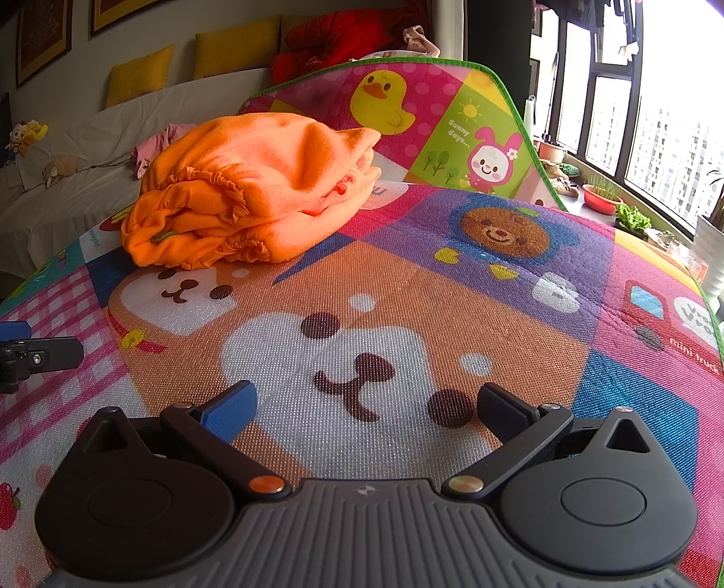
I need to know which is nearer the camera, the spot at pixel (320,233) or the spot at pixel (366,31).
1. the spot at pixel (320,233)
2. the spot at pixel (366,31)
1. the spot at pixel (320,233)
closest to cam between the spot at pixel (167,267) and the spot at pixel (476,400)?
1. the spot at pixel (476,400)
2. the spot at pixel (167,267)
1. the spot at pixel (476,400)
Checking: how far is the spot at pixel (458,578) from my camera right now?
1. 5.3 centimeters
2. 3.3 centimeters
2. 3.3 centimeters
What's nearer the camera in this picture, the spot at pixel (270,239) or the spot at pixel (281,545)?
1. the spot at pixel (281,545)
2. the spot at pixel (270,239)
1. the spot at pixel (281,545)
